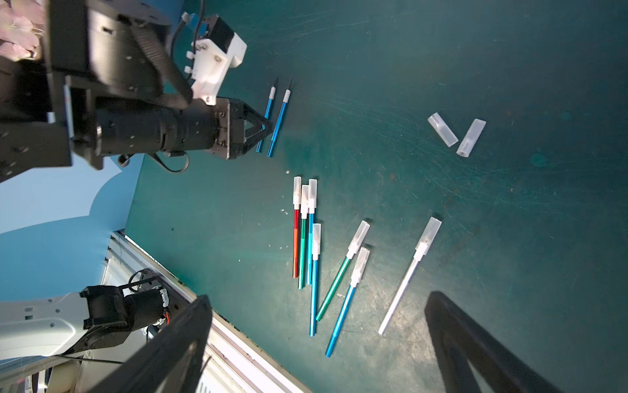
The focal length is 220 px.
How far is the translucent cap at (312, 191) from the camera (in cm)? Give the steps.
True size ≈ 4.9 cm
Edges: (312, 213), (313, 179)
Size in pixels = √((313 − 312)² + (213 − 179)²) = 34 px
Depth = focal length × true size ÷ size in pixels = 220 × 4.9 ÷ 34 = 31.7 cm
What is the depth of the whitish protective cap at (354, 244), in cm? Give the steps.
True size ≈ 5.1 cm
Edges: (348, 258), (366, 222)
Size in pixels = √((366 − 348)² + (258 − 222)²) = 40 px
Depth = focal length × true size ÷ size in pixels = 220 × 5.1 ÷ 40 = 28.1 cm
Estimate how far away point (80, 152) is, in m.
0.190
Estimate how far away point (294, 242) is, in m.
0.337
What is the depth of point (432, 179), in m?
0.264
